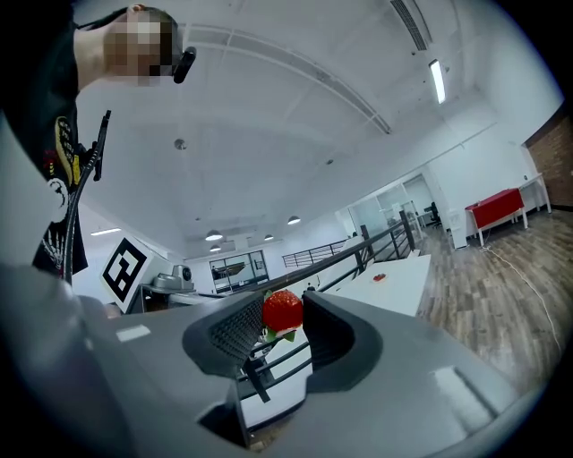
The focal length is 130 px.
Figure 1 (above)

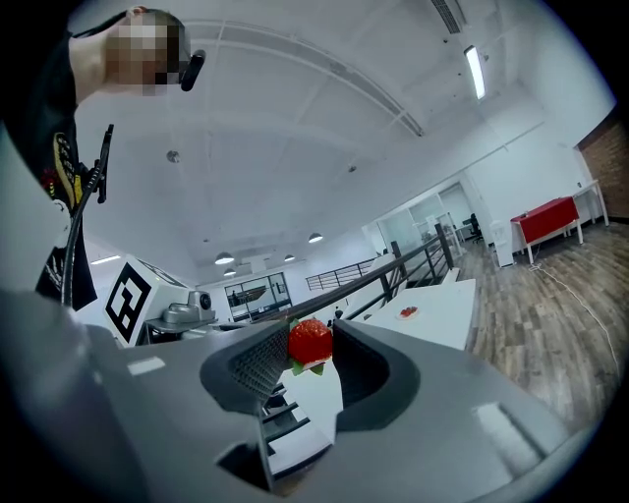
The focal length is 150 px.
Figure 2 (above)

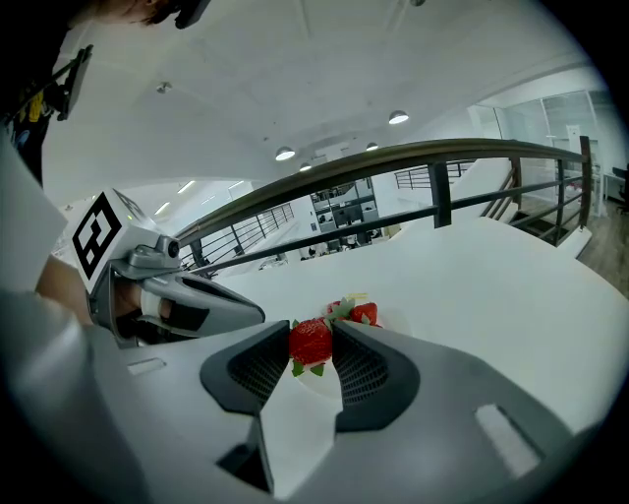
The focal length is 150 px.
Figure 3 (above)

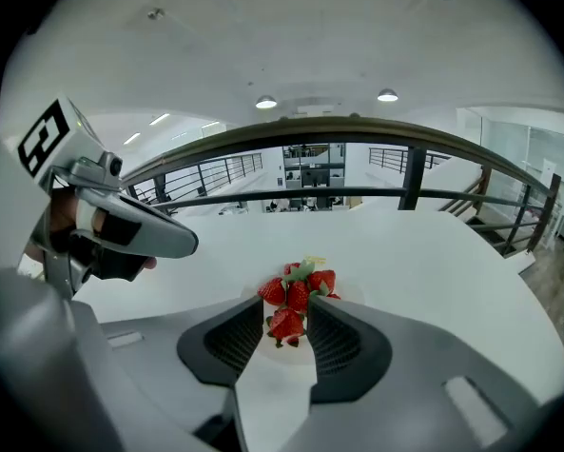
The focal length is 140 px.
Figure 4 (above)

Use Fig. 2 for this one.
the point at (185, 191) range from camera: 2.5 meters
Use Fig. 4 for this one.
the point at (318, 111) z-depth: 4.5 meters
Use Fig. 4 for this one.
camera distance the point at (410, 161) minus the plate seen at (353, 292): 0.2 meters
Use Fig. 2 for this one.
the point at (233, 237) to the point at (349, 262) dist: 4.5 meters
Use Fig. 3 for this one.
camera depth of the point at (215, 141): 2.6 meters
